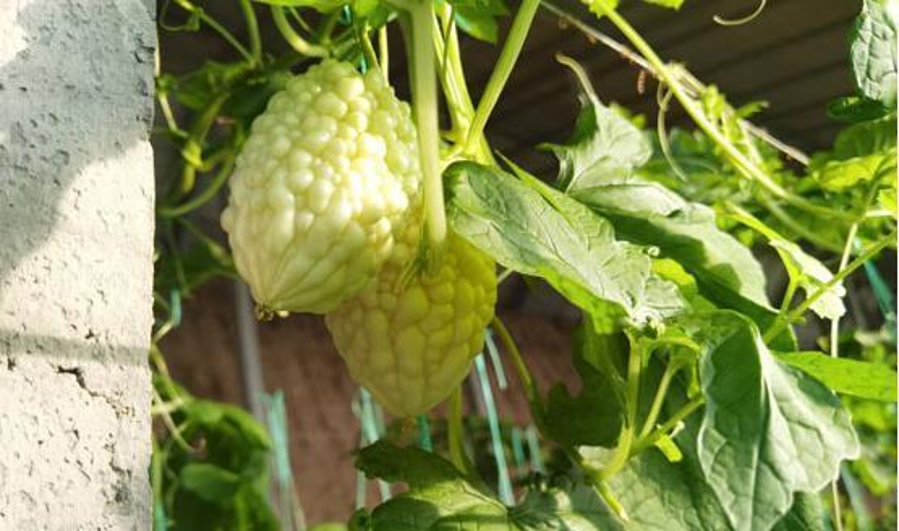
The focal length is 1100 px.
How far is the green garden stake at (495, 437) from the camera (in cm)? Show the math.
Opposite edges: (482, 352), (511, 505)
True span ≈ 17.3 cm
Apparent span = √((511 - 482)² + (505 - 352)²) = 156 px
Depth = focal length × true span / apparent span = 1100 × 17.3 / 156 = 122.0 cm
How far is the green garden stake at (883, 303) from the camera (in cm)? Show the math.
Opposite edges: (867, 261), (896, 344)
True span ≈ 10.0 cm
Apparent span = √((896 - 867)² + (344 - 261)²) = 88 px
Depth = focal length × true span / apparent span = 1100 × 10.0 / 88 = 125.0 cm
